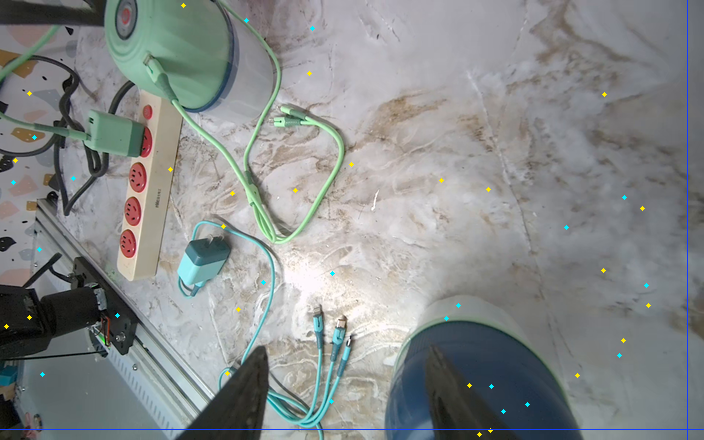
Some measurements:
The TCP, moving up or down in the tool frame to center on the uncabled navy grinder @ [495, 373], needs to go 13 mm down.
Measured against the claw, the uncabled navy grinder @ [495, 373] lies right.
